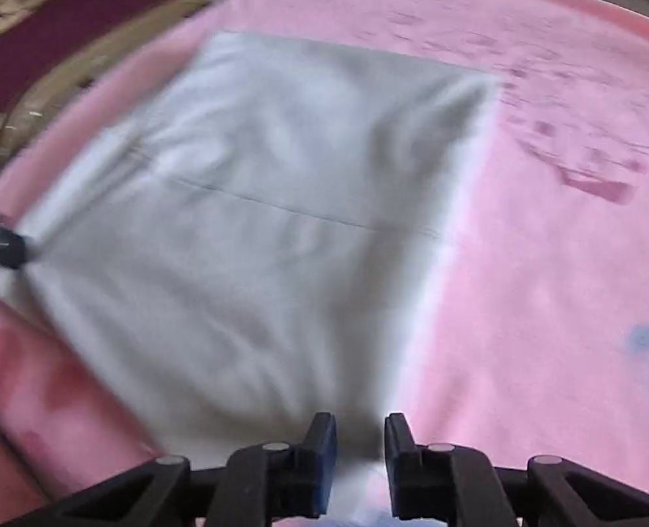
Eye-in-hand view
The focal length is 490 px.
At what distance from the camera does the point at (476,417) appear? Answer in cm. about 17.0 centimetres
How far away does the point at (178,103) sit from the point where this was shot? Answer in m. about 0.289 metres
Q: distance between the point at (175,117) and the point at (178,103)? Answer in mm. about 14 millimetres
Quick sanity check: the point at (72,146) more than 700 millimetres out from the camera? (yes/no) no
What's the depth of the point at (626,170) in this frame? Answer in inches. about 10.1 inches
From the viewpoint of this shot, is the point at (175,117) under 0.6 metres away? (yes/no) yes
